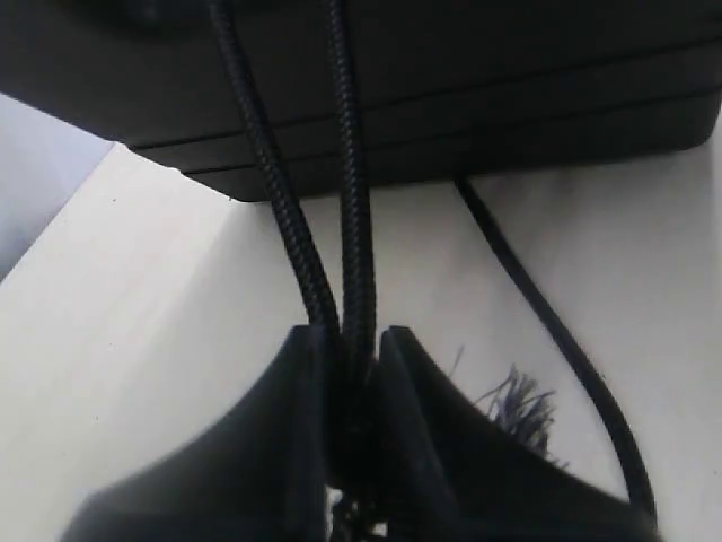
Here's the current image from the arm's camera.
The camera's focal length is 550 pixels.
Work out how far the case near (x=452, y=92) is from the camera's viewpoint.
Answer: 22.4 cm
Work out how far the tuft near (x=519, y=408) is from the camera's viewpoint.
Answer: 22.2 cm
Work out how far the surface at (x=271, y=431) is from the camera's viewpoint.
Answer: 7.4 cm
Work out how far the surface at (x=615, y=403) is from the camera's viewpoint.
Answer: 20.8 cm
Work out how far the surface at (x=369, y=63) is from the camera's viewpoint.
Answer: 20.9 cm
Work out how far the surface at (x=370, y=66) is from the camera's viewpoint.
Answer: 21.1 cm
